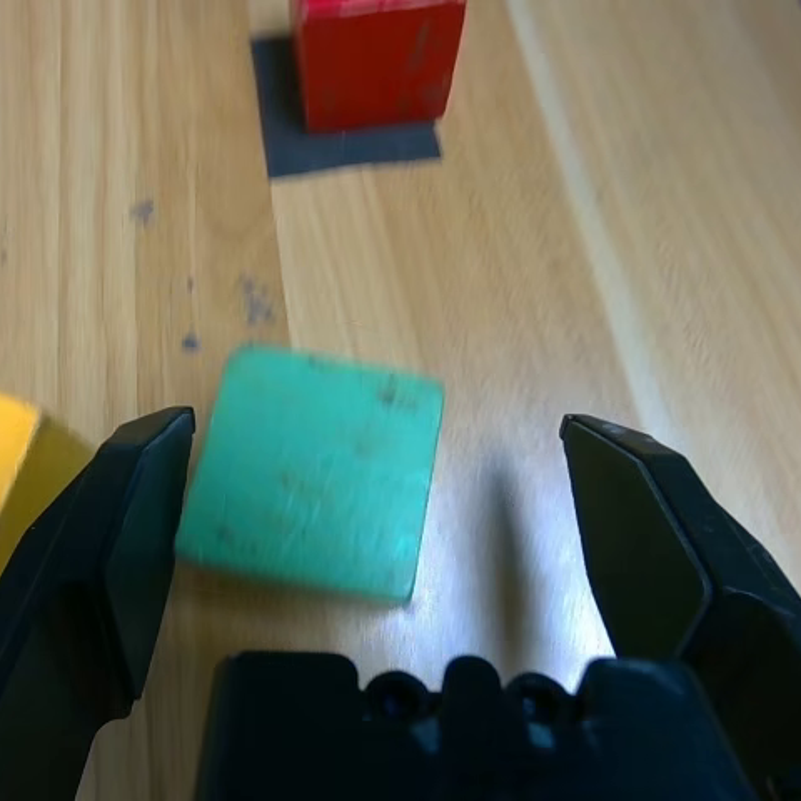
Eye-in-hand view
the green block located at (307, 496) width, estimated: 0.039 m
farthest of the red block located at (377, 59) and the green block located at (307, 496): The red block
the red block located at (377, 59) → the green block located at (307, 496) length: 0.118 m
